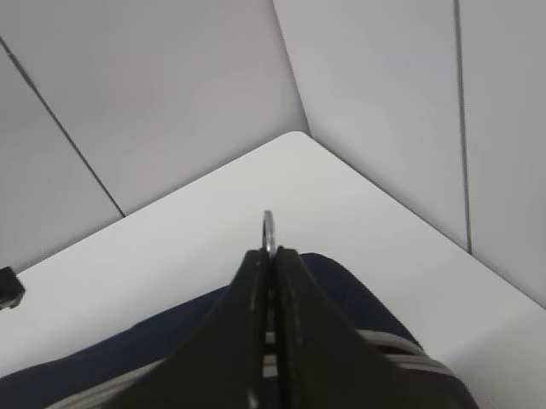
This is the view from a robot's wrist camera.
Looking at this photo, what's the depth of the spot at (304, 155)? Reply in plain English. Its depth is about 695 mm.
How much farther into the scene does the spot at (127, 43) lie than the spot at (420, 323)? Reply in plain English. Roughly 238 mm.
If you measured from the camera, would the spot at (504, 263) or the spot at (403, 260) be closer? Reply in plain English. The spot at (504, 263) is the nearer one.
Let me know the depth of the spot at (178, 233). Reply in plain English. 638 mm or so.
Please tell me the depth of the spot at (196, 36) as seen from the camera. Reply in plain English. It's about 655 mm away.
